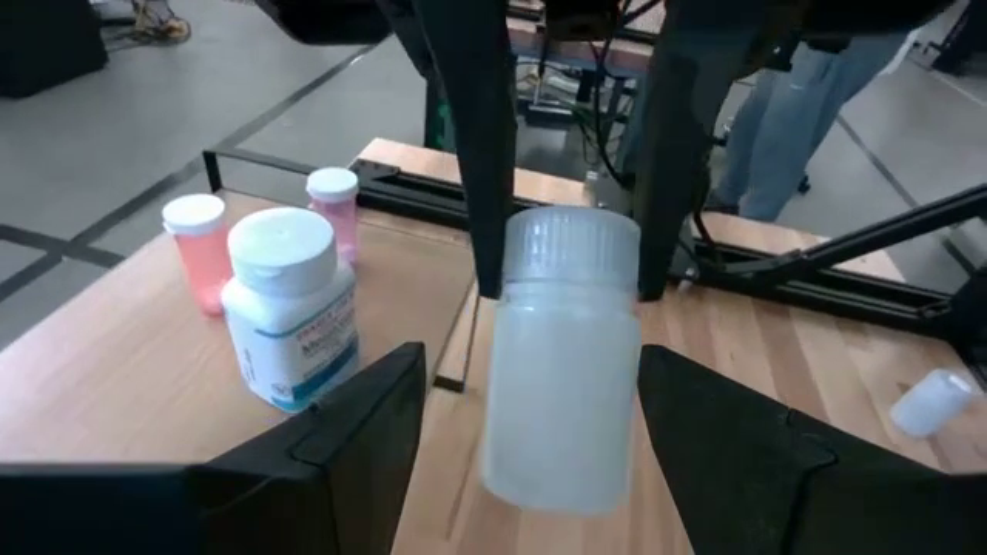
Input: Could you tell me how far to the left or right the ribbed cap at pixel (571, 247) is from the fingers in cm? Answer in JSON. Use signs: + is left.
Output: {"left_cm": -0.7}
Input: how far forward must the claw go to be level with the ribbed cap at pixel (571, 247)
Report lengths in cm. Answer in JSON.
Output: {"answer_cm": 1.2}
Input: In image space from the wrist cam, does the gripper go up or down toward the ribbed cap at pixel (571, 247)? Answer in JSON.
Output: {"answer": "up"}
